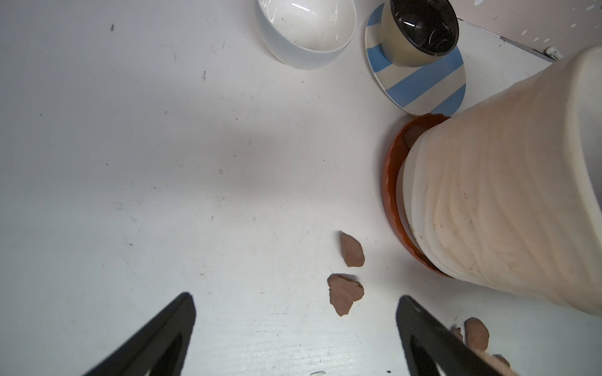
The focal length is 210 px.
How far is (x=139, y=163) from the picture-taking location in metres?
0.21

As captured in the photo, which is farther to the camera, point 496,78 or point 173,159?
point 496,78

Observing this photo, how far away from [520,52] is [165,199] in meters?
0.72

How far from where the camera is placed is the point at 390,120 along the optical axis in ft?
1.03

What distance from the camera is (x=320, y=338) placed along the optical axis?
0.763ft

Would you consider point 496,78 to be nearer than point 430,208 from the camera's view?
No

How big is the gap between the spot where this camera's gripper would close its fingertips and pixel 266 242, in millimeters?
143

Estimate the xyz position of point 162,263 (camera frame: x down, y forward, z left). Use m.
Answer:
(0.072, 0.203, 0.130)

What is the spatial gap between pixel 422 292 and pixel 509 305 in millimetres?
164

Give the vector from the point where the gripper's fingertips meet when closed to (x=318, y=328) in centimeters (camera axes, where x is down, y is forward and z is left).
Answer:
(10.0, 13.8, -2.3)

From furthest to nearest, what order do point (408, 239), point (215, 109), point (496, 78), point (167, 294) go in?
point (496, 78) → point (408, 239) → point (215, 109) → point (167, 294)

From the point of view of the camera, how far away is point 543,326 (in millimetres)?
331

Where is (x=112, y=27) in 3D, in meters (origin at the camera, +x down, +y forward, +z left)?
(-0.159, 0.228, 0.201)

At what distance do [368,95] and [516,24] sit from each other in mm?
460

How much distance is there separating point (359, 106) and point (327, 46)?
8.4 centimetres

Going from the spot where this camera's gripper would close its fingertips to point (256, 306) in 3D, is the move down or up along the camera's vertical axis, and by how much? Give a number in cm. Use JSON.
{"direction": "down", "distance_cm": 6.9}

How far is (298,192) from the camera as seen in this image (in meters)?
0.25

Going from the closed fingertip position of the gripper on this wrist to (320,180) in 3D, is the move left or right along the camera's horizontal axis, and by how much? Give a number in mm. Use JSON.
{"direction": "right", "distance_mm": 30}

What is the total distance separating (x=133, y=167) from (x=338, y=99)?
0.836 ft

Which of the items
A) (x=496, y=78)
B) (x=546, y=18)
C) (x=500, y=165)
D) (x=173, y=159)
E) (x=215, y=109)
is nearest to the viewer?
(x=500, y=165)

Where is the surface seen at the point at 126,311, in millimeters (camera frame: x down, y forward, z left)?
(108, 189, 153)

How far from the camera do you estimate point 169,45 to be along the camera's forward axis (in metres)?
0.24

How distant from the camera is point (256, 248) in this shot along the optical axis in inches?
9.05

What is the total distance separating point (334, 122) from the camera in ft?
0.94

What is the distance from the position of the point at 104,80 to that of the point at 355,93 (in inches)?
11.66

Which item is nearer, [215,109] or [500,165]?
[500,165]

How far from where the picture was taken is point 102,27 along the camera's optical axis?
0.23 meters
